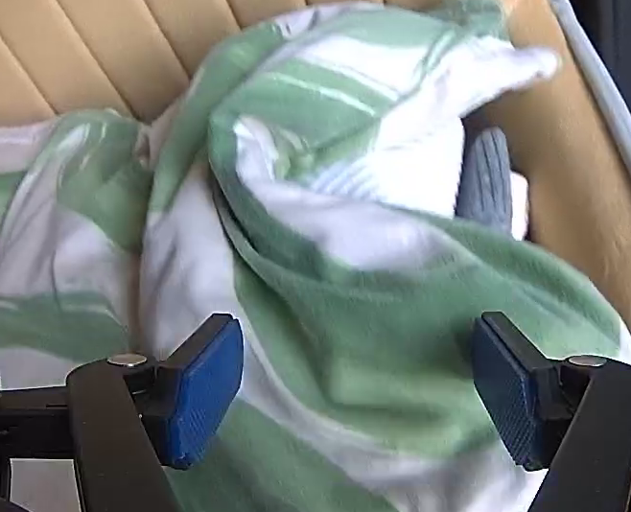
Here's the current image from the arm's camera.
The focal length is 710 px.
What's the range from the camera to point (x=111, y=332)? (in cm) 23.9 centimeters
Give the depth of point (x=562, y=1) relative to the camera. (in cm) 31.0 centimeters
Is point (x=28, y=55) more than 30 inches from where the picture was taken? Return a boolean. false
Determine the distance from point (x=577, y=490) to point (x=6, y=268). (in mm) 290 millimeters
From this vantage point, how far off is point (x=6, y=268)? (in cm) 30.4 centimeters
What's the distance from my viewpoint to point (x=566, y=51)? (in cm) 29.8 centimeters
